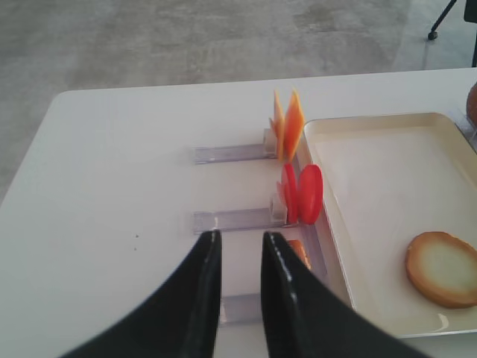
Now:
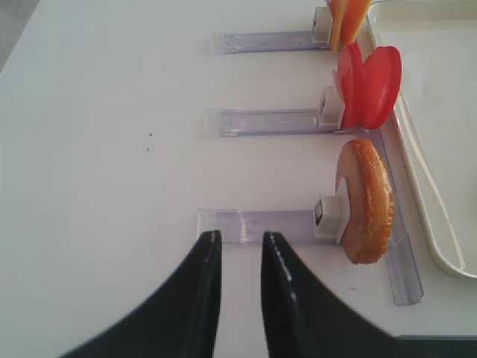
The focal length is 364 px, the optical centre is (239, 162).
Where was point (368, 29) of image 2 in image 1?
[305, 143]
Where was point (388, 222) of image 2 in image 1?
hidden
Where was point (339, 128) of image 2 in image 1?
[286, 223]
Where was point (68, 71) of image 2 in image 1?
[69, 184]
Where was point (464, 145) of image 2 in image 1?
[379, 233]
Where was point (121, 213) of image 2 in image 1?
[116, 305]
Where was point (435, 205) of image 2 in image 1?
[359, 282]
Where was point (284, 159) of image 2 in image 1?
[245, 251]
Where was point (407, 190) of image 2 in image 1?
[337, 272]
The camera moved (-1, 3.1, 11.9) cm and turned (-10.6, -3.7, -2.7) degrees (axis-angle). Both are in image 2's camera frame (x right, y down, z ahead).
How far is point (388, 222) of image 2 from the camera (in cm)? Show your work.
In image 1: hidden, so can't triangulate
Depth ~ 24.5 cm
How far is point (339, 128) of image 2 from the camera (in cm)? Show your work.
In image 1: (286, 223)
Lens distortion: small
With the camera's turn undone = (286, 223) rotated by (10.6, 3.7, 2.7) degrees = (308, 158)
Shift in x = 308 - 339 = -31 px
Pixels from centre = 308 - 239 = 69 px
Depth = (focal length * move right - pixels from centre * move ahead) / shift = (364 * (-1) - 69 * 11.9) / (-31) = (-364 - 821.1) / (-31) = -1185.1 / (-31) = 38.2 cm
